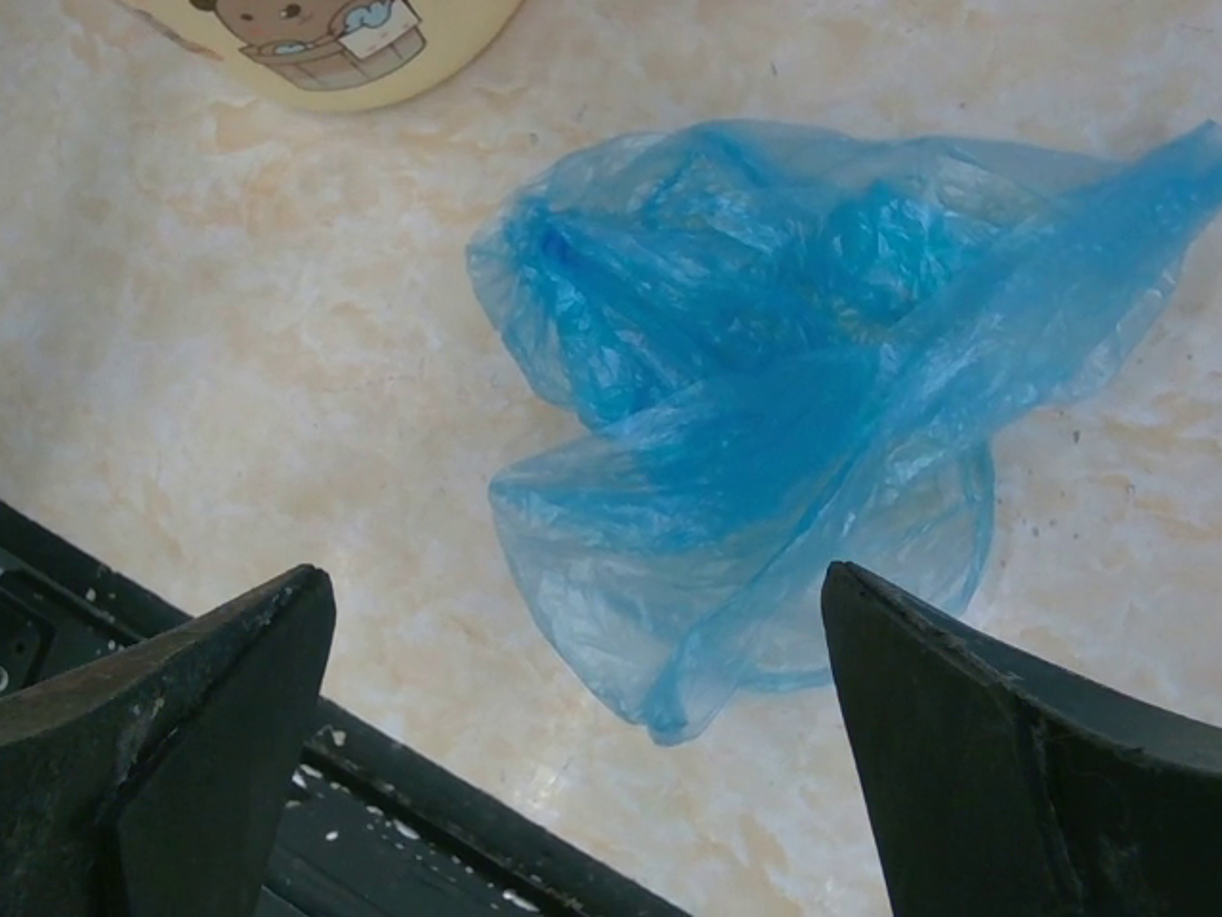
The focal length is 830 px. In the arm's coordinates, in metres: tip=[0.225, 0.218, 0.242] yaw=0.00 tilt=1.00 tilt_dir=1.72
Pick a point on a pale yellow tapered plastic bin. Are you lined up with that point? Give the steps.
Pale yellow tapered plastic bin: pixel (331, 56)
Where the gripper would land if lowered straight down: (682, 566)
Offset right in the image ≈ -0.156 m
Offset up in the image ≈ 0.224 m
Image right, in the arm's axes = (cos(yaw), sin(yaw)) = (cos(0.00), sin(0.00)) = (1.000, 0.000)
Image up, in the arm's axes = (-sin(yaw), cos(yaw)) = (0.000, 1.000)
Move = offset right × image right + offset up × image up = -0.156 × (1.000, 0.000) + 0.224 × (0.000, 1.000) = (-0.156, 0.224) m
Goal = tip + move = (0.225, 0.218) + (-0.156, 0.224) = (0.069, 0.442) m
Distance to move = √((-0.156)² + 0.224²) = 0.273 m
Lined up (within 0.02 m)? 0.273 ≥ 0.02, so no
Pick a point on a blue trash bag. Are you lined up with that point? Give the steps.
Blue trash bag: pixel (797, 300)
Where the gripper would land if lowered straight down: (682, 566)
Offset right in the image ≈ 0.044 m
Offset up in the image ≈ 0.107 m
Image right, in the arm's axes = (cos(yaw), sin(yaw)) = (cos(0.00), sin(0.00)) = (1.000, 0.000)
Image up, in the arm's axes = (-sin(yaw), cos(yaw)) = (0.000, 1.000)
Move = offset right × image right + offset up × image up = 0.044 × (1.000, 0.000) + 0.107 × (0.000, 1.000) = (0.044, 0.107) m
Goal = tip + move = (0.225, 0.218) + (0.044, 0.107) = (0.269, 0.325) m
Distance to move = √(0.044² + 0.107²) = 0.116 m
Lined up (within 0.02 m)? 0.116 ≥ 0.02, so no
